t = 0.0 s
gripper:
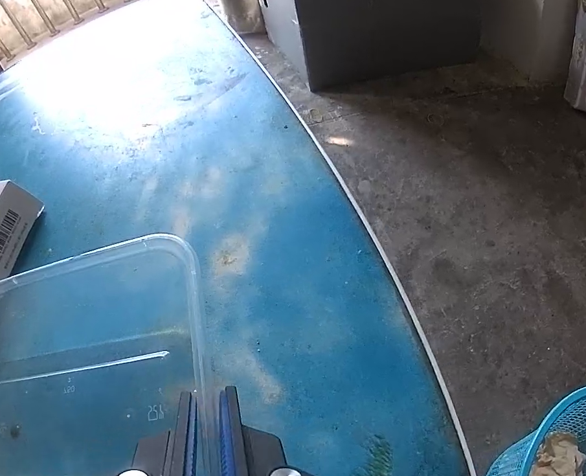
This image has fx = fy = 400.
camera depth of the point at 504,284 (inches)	27
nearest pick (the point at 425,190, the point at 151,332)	point at 151,332
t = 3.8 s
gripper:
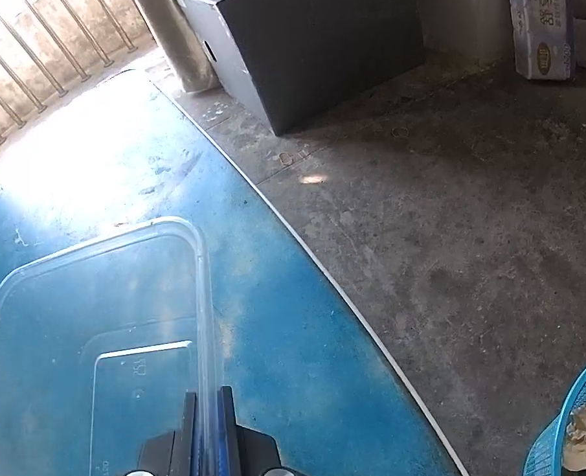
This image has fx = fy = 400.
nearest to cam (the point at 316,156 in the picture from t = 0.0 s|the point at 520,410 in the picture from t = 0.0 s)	point at 316,156 in the picture from t = 0.0 s
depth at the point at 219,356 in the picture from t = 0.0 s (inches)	6
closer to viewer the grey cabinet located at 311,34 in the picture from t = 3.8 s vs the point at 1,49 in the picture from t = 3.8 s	grey cabinet located at 311,34 in the picture from t = 3.8 s
